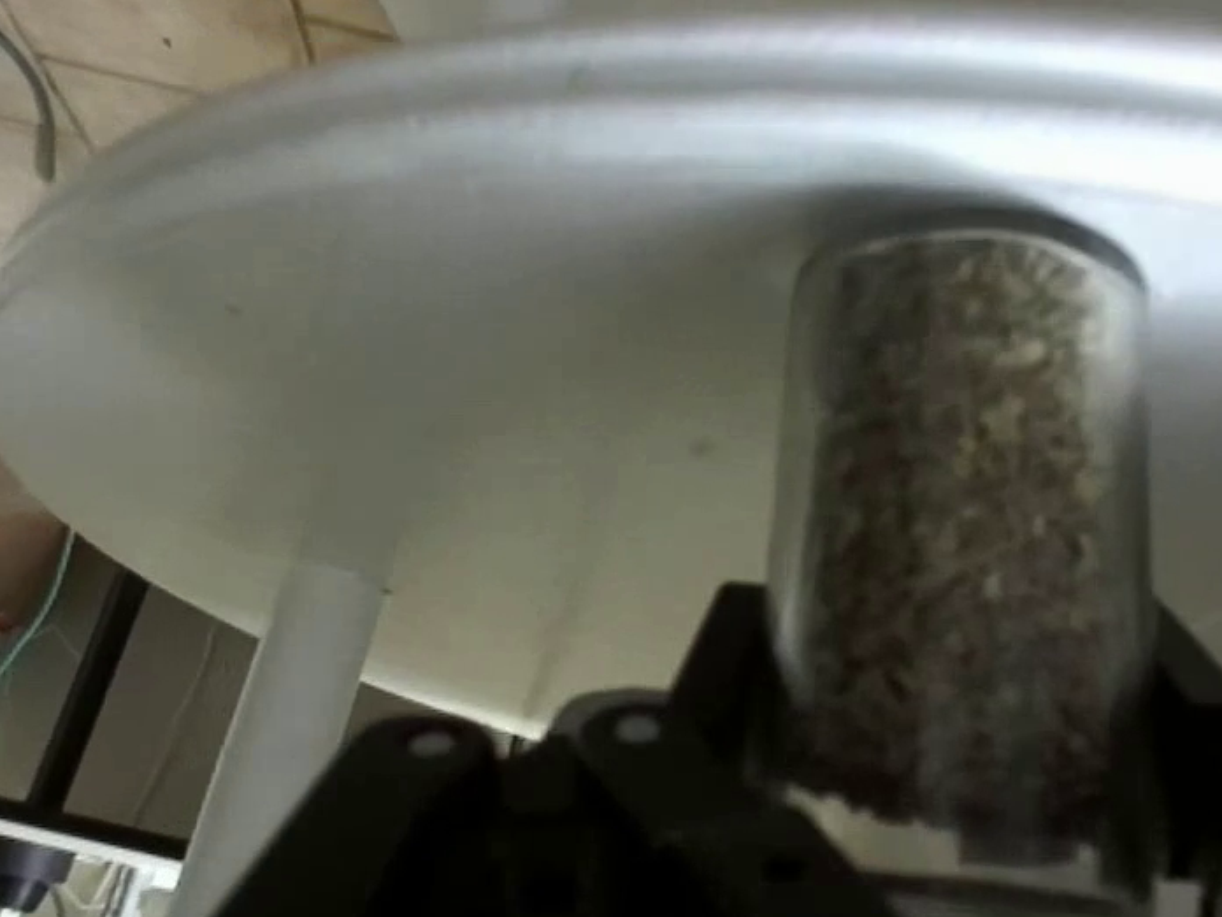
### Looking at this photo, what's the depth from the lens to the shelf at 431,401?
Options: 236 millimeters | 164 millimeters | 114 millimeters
236 millimeters

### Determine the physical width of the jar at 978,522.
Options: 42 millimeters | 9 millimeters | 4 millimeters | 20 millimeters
42 millimeters

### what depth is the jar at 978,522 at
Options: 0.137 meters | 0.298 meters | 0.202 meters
0.137 meters

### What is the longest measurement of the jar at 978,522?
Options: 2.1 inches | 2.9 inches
2.9 inches

